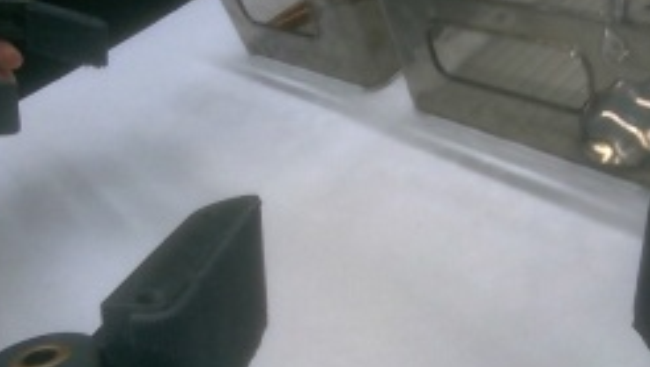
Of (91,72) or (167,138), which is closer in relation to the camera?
(167,138)

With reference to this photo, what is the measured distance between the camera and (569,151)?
241mm

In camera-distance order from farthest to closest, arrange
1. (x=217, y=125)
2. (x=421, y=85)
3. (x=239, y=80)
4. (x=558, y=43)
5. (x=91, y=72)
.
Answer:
(x=91, y=72) > (x=239, y=80) > (x=217, y=125) > (x=421, y=85) > (x=558, y=43)

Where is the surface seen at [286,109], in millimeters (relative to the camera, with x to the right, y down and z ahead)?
(-23, -46, 368)

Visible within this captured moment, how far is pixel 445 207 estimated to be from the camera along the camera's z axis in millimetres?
256

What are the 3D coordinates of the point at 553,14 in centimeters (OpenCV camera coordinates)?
(8.3, -6.1, 20.0)

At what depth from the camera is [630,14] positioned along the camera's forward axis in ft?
1.018

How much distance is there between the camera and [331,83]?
372mm

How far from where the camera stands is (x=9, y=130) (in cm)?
25.3

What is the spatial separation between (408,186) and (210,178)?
0.407ft

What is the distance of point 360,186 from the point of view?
0.947 feet

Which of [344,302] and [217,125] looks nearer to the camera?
[344,302]

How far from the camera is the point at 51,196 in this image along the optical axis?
0.388m

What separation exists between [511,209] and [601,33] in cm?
8.4

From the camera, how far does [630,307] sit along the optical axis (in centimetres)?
18.8

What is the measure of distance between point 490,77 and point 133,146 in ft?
0.811

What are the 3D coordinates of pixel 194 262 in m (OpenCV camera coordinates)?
(-0.017, 0.010, 0.077)

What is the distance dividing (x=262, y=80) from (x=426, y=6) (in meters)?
0.177

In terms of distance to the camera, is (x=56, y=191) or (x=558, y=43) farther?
(x=56, y=191)

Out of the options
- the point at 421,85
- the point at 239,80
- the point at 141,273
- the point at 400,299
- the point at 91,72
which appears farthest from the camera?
the point at 91,72

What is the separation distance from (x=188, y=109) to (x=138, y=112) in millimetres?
47

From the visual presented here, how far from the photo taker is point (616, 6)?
1.049ft

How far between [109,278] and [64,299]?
2.4cm
